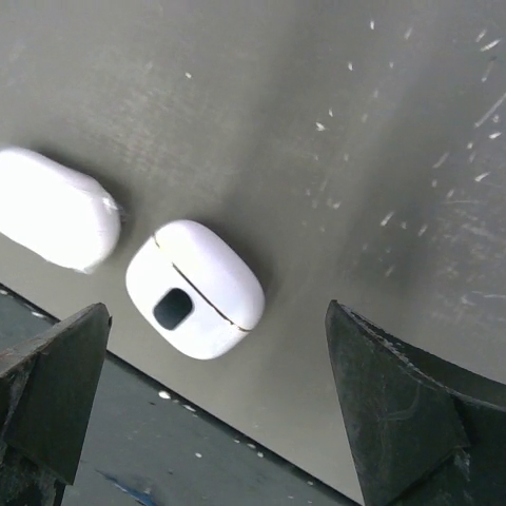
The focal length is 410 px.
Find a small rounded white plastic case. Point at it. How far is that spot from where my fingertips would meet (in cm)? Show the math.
Where the fingertips would meet: at (217, 312), depth: about 14.9 cm
Small rounded white plastic case: at (198, 294), depth: about 15.5 cm
Ahead = object depth - fingertip depth = 15.5 - 14.9 = 0.6 cm
Right of the fingertips: about -0.7 cm
Down from the fingertips: about -0.6 cm
Distance = sqrt(ahead^2 + right^2 + down^2) = sqrt(0.6^2 + (-0.7)^2 + (-0.6)^2) = 1.1 cm
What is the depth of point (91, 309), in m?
0.134
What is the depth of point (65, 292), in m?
0.202
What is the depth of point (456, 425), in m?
0.068
